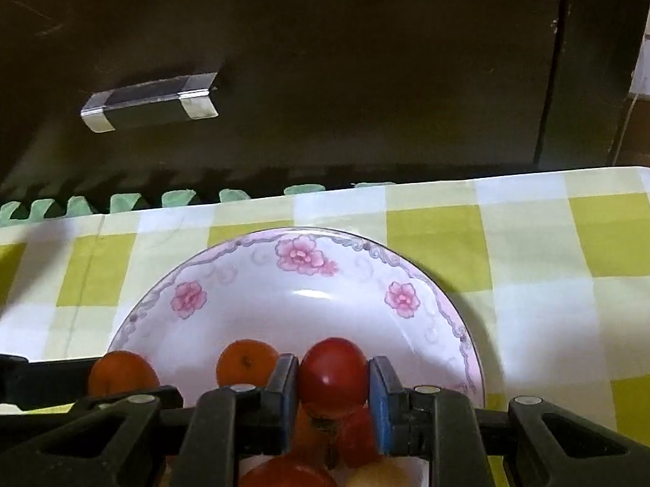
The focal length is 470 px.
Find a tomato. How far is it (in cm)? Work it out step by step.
Pixel: (331, 381)
Endpoints: (332, 338), (332, 418)
Size in the image = 418 - 338 = 80 px
Actual size ≈ 2.4 cm
Depth = focal length × actual size / size in the image = 470 × 2.4 / 80 = 14.1 cm
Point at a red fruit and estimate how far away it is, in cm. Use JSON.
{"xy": [355, 437], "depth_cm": 17.8}
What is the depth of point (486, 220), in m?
0.253
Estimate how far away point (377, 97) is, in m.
0.238
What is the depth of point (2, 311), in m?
0.280
